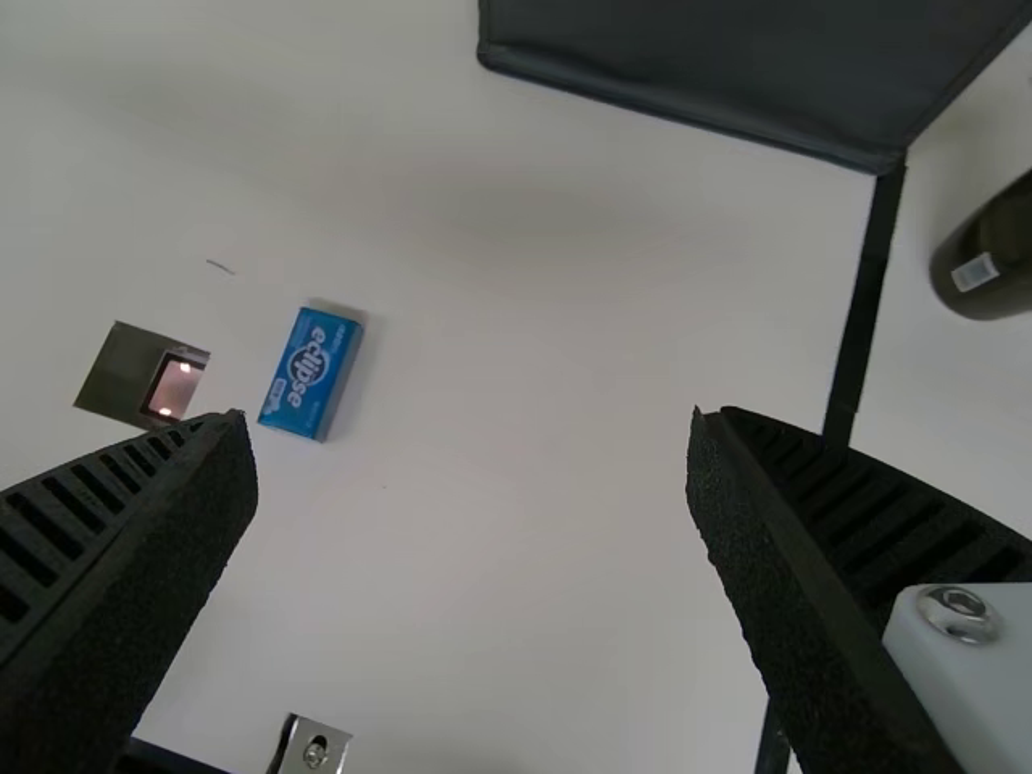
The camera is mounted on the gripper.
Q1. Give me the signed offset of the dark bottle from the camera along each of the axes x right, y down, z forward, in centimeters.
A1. (27.0, -7.0, 36.2)

